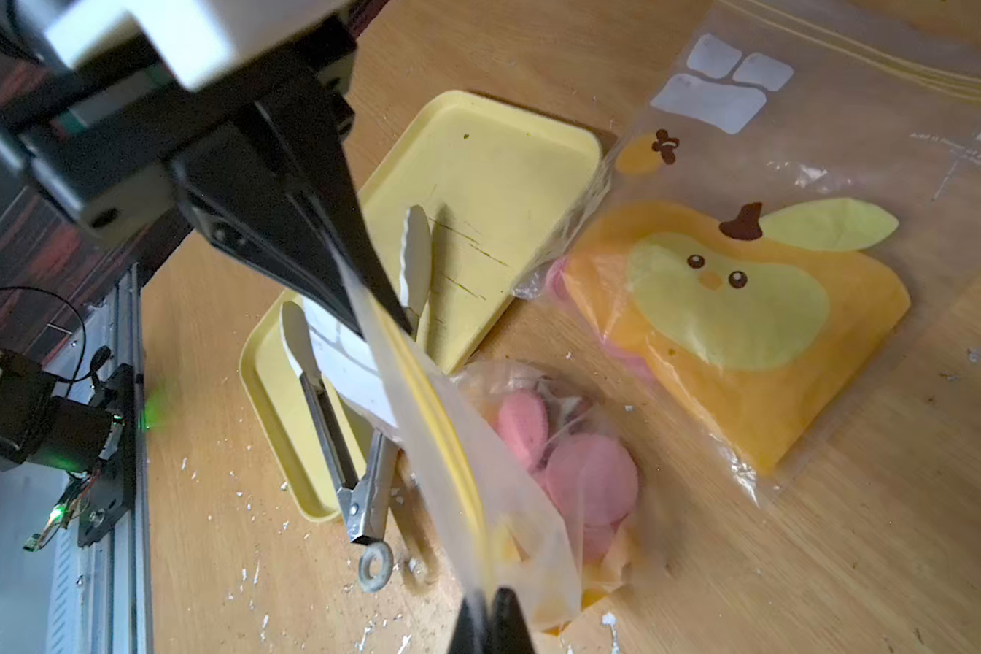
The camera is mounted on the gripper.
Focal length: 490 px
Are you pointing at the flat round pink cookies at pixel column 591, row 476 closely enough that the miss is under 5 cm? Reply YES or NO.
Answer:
NO
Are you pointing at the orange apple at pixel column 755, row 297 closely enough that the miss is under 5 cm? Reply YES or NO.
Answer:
NO
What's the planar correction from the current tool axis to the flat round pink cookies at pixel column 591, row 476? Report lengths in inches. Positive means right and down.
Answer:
(2.0, 2.7)
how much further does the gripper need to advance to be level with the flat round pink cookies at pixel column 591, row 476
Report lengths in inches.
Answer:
4.5
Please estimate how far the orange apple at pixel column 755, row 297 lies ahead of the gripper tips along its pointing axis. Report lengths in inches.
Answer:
5.3
